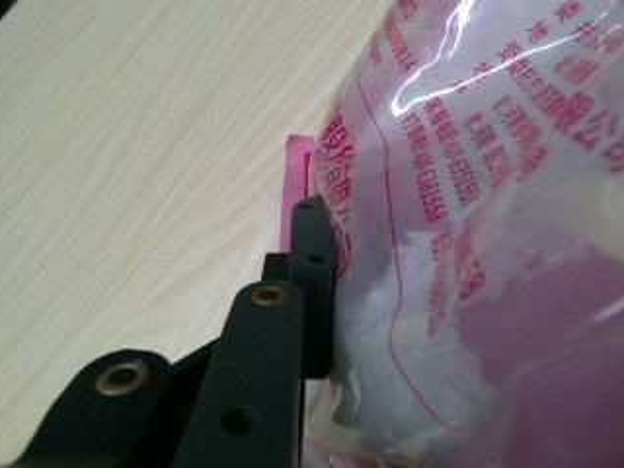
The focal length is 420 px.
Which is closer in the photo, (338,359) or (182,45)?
(338,359)

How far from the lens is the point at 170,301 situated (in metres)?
0.22

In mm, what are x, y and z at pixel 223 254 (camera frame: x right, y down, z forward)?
(-45, 10, 217)

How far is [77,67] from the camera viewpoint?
0.32 m

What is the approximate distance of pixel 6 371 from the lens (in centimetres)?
24.2

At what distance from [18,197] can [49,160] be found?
3.3 centimetres

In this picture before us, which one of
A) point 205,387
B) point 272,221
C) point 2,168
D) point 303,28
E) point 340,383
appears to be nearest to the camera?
point 205,387

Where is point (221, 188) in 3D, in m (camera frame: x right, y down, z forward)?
(-0.049, -0.025, 0.232)

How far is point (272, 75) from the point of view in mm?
246

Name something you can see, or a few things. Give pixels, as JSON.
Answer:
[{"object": "bag", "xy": [541, 242]}]

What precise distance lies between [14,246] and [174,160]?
0.12 meters

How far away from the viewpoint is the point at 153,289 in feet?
0.74

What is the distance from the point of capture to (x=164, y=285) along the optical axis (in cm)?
22.3

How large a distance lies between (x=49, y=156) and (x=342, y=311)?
28.7 centimetres

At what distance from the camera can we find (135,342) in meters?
0.22

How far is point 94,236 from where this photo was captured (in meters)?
0.25

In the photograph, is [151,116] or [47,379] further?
[151,116]

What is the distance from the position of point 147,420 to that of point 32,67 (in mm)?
382
